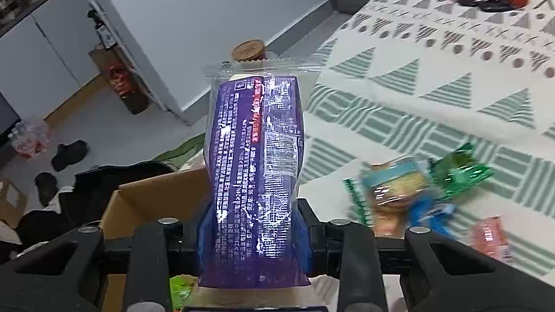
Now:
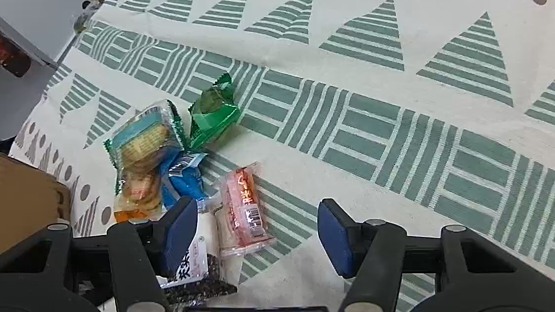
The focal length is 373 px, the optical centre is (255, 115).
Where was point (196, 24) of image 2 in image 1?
[423, 99]
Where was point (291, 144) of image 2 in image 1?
[526, 204]
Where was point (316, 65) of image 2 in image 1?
[540, 147]
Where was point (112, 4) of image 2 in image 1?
[320, 64]
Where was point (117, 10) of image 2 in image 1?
[327, 71]
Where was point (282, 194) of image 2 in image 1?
[521, 242]
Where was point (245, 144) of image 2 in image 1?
[485, 202]
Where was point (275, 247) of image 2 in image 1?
hidden
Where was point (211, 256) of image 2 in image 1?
hidden
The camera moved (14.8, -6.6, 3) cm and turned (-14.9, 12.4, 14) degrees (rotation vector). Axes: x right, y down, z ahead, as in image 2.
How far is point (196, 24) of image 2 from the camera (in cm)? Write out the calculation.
In image 1: (423, 99)
Lens distortion: too large to triangulate
Depth ≈ 38.0 cm
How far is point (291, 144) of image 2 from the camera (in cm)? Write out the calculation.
In image 1: (526, 204)
Lens distortion: too large to triangulate
Depth ≈ 26.2 cm
